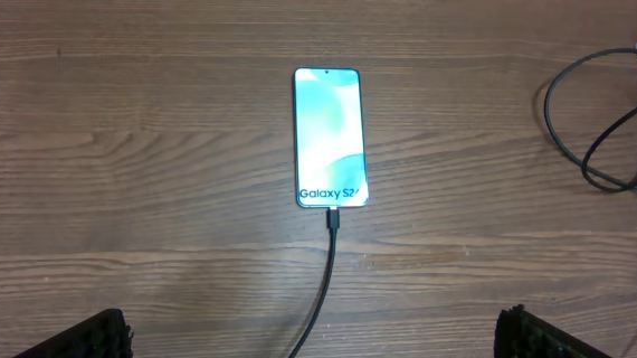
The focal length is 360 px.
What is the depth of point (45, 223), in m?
0.350
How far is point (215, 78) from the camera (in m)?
0.401
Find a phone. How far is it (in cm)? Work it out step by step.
Pixel: (331, 166)
Edges: (329, 69), (332, 206)
Size in pixels = √((332 - 329)² + (206 - 69)²) = 137 px
Real size ≈ 15.7 cm
Depth = focal length × real size / size in pixels = 360 × 15.7 / 137 = 41.3 cm
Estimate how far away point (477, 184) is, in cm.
41.4
